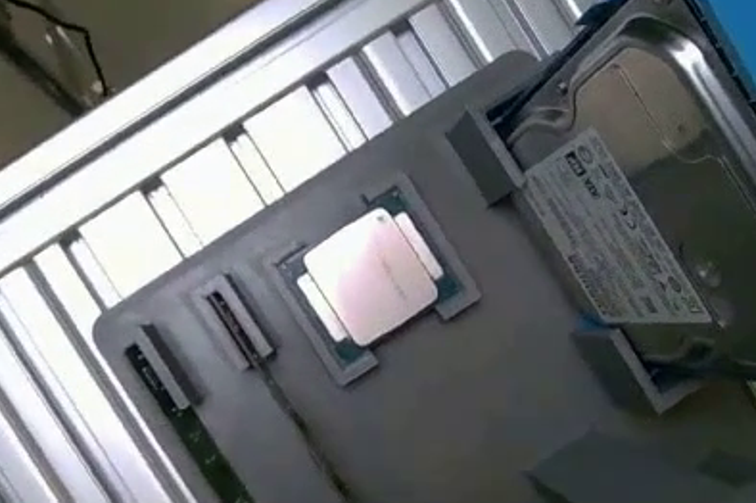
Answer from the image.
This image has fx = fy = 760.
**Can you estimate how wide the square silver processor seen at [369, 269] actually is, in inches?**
Measured across, the square silver processor seen at [369, 269] comes to 1.9 in.

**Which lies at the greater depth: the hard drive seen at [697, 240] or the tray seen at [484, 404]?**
Between the hard drive seen at [697, 240] and the tray seen at [484, 404], the object deeper in the scene is the tray.

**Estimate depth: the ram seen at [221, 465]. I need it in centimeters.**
In camera coordinates, the ram seen at [221, 465] has a depth of 29.3 cm.

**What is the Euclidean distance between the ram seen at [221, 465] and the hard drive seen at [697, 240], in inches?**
distance from the ram seen at [221, 465] to the hard drive seen at [697, 240] is roughly 7.1 in

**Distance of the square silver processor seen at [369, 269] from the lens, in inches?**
The estimated depth of the square silver processor seen at [369, 269] from the camera is 11.2 in.

